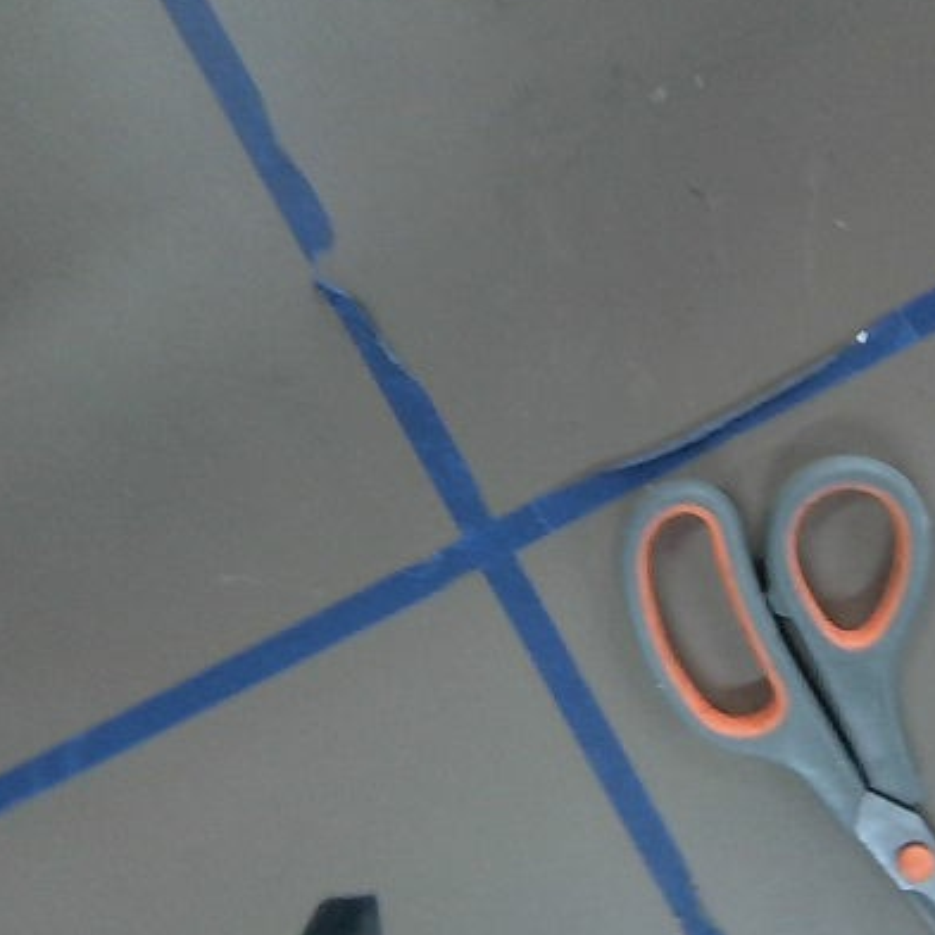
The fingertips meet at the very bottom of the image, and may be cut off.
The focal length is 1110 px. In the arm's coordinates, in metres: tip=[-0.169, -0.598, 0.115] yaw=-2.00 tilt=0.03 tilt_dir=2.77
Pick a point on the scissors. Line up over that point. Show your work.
Scissors: pixel (826, 719)
Spot straight below the gripper: (678, 680)
Offset right in the image: about 0.038 m
Offset up in the image: about -0.011 m
Image right, in the arm's axes = (cos(yaw), sin(yaw)) = (cos(-2.00), sin(-2.00)) = (-0.416, -0.909)
Image up, in the arm's axes = (-sin(yaw), cos(yaw)) = (0.909, -0.416)
Move = offset right * image right + offset up * image up = 0.038 * (-0.416, -0.909) + (-0.011) * (0.909, -0.416) = (-0.026, -0.030) m
New position = tip + move = (-0.169, -0.598) + (-0.026, -0.030) = (-0.195, -0.628) m
Length of the move = sqrt((-0.026)^2 + (-0.030)^2) = 0.040 m
Lined up already (within 0.02 m)? 0.040 >= 0.02, so no
